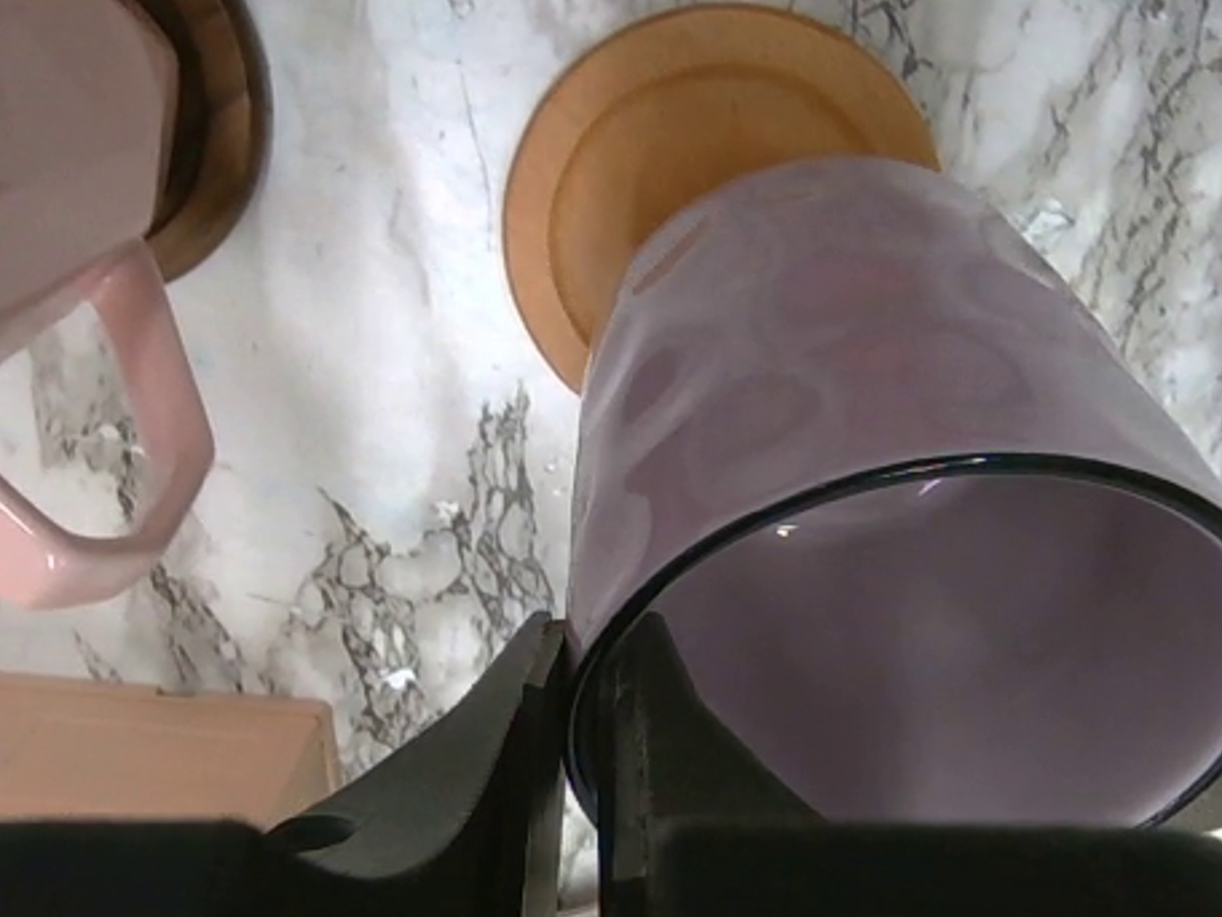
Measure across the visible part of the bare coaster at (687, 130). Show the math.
True size: about 8.2 cm
Opposite edges: (508, 265), (862, 47)
Size in the image = sqrt((862 - 508)^2 + (265 - 47)^2) = 416 px
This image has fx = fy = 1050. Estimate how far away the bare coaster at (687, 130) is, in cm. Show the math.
Distance from the camera = focal length * true size / size in the image = 1050 * 8.2 / 416 = 20.7 cm
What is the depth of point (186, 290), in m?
0.234
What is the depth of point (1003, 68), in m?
0.199
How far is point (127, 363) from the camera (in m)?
0.183
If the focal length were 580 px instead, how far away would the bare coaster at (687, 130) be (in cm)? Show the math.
Distance from the camera = focal length * true size / size in the image = 580 * 8.2 / 416 = 11.4 cm
